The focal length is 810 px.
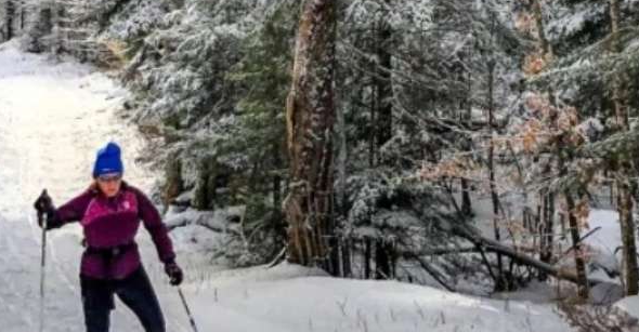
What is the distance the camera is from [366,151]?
44.7 ft

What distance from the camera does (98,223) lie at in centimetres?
594

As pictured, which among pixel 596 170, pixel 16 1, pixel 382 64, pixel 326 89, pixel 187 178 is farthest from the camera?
pixel 16 1

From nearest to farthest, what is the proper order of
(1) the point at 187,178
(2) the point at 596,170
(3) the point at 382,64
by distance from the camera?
(2) the point at 596,170
(3) the point at 382,64
(1) the point at 187,178

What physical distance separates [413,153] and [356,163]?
3.44 ft

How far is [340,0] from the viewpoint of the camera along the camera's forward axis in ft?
40.8

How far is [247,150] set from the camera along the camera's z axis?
12.8 m

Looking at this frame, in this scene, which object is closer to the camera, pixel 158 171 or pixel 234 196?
pixel 234 196

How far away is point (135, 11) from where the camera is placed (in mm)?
11387

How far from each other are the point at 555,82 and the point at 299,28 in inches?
137

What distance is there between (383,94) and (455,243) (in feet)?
9.13

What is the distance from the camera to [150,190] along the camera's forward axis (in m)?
18.1

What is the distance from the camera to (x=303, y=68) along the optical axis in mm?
10964

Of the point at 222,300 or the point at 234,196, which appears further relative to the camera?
the point at 234,196

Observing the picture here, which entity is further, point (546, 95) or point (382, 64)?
point (382, 64)

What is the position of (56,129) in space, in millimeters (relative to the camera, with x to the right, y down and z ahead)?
(-7194, -1013, 21975)

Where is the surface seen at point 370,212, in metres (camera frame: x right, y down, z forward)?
(0.75, 0.68, 12.02)

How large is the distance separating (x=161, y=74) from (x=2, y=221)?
361 centimetres

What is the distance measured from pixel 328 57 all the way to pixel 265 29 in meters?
1.36

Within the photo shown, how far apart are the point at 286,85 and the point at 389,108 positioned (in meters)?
2.01

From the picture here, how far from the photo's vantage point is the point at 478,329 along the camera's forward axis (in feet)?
26.7

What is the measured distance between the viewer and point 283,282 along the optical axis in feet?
33.2

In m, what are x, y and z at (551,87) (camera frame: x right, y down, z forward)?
(2.93, -1.00, 10.28)
